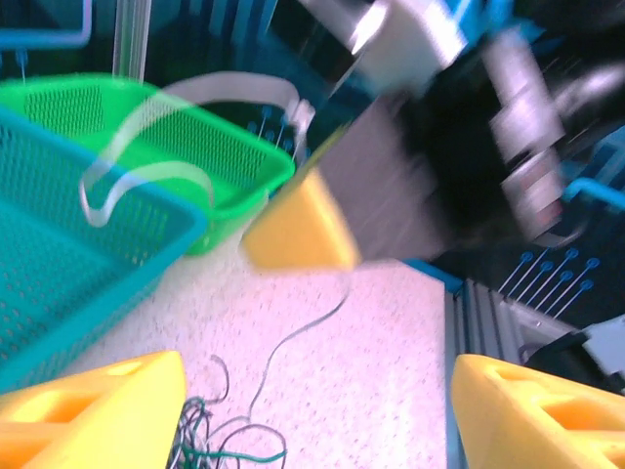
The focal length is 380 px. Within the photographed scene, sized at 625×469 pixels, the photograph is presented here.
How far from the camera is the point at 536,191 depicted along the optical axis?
0.123 metres

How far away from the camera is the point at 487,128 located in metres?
0.119

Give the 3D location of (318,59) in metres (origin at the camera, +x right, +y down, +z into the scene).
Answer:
(0.003, -0.077, 0.166)

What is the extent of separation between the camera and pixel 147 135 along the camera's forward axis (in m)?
0.679

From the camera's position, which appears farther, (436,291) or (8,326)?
(436,291)

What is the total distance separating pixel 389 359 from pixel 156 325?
0.276m

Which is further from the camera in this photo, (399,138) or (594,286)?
(594,286)

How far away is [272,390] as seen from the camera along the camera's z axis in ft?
1.257

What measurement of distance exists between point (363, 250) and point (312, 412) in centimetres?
30.7

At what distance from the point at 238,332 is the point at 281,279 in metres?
0.115

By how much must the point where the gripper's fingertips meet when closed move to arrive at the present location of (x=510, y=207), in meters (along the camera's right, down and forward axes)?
(0.063, -0.043, 0.029)

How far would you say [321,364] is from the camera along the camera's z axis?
43.0cm

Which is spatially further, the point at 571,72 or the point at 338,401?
the point at 338,401

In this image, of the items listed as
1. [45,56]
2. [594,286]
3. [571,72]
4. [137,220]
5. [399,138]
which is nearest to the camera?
[399,138]

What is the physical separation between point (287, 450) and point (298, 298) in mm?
198

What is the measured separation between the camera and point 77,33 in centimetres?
58.6

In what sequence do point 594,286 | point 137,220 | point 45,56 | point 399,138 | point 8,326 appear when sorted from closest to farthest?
point 399,138, point 8,326, point 137,220, point 45,56, point 594,286

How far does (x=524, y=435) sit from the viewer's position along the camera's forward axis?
0.063 meters

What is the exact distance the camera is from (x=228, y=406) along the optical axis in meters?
0.354

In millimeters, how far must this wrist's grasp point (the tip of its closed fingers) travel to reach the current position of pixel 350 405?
341

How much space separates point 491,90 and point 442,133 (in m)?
0.020

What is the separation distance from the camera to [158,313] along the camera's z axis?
411mm

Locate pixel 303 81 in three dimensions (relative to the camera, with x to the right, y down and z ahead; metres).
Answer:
(-0.015, -0.254, 0.632)

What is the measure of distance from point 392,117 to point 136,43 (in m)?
0.701

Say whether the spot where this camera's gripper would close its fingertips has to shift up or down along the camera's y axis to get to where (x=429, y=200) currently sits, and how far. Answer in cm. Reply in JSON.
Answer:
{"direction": "up", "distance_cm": 4.6}

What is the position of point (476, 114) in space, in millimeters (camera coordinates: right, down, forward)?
(54, -40, 125)

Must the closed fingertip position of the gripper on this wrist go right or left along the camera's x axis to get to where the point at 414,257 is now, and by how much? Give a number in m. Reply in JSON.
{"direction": "right", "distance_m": 0.034}
